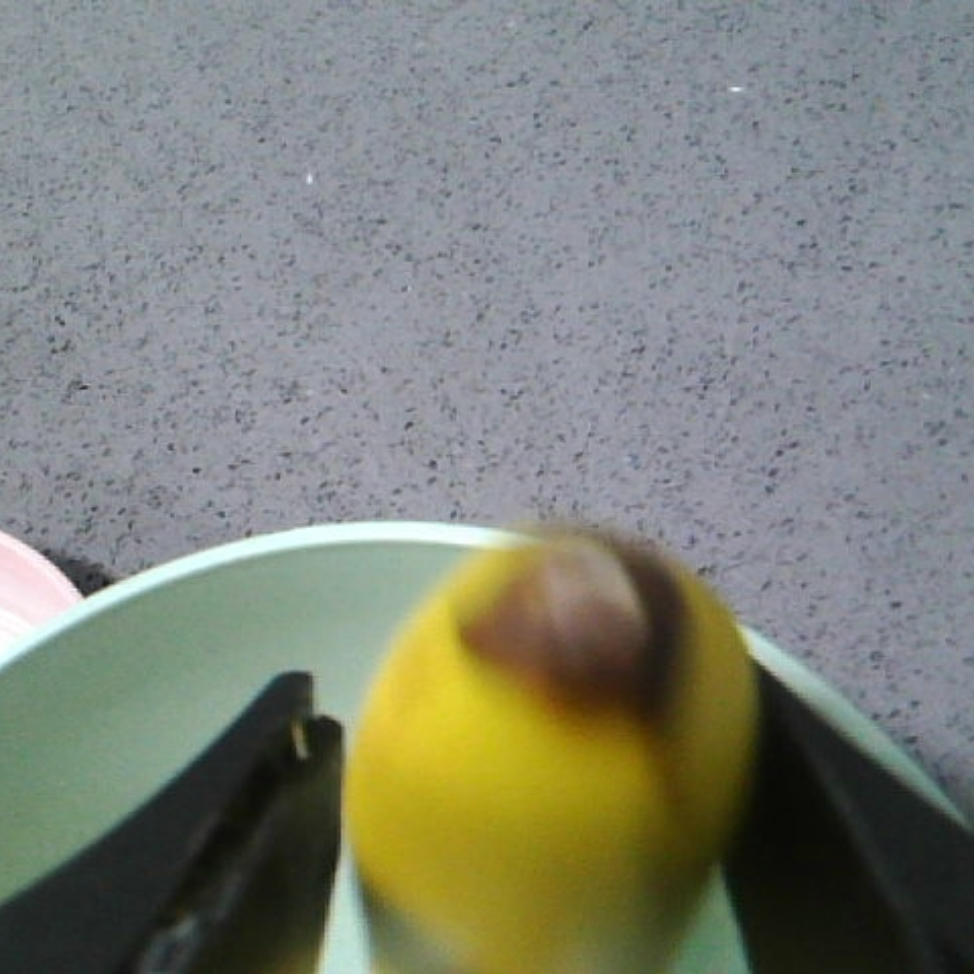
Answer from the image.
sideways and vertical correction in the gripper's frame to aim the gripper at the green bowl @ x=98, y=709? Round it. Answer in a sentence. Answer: Shift 7 centimeters to the left and 3 centimeters down.
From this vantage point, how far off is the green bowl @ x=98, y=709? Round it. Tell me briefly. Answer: Maybe 18 centimeters.
